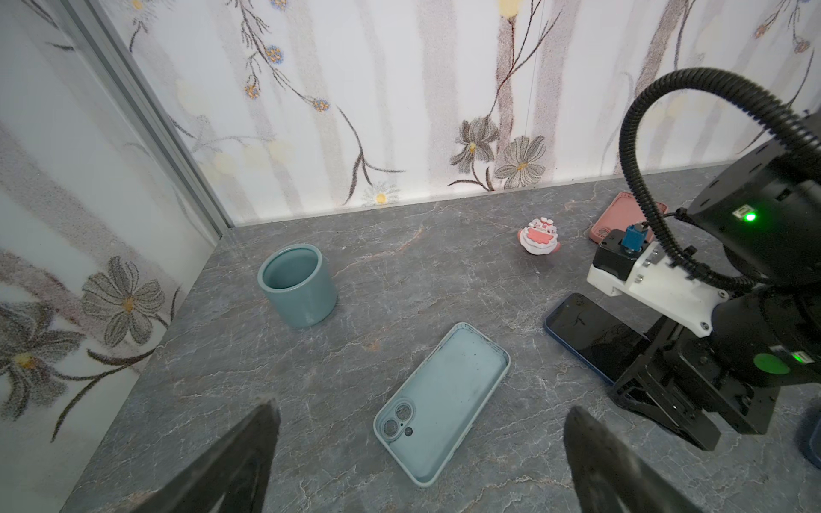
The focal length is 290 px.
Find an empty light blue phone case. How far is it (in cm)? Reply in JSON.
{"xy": [444, 400], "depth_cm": 29.8}
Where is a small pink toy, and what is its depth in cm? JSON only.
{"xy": [540, 235], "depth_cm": 40.9}
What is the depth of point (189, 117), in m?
0.45
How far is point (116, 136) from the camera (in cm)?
39.2
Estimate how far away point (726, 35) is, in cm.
47.2
